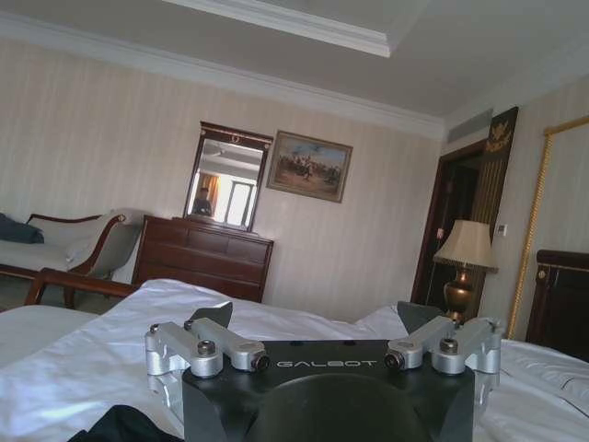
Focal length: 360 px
<question>From this vantage point, how far off is the black clothes at <121, 426>? It may not be in the frame, in which case answer "n/a".</question>
<answer>0.47 m from the camera.</answer>
<question>the depth at point <21, 312>?</question>
<answer>About 1.43 m from the camera.</answer>
<question>Could you check if point <159, 168> is closer to the camera than 7.2 m? (Y/N)</question>
<answer>Y.</answer>
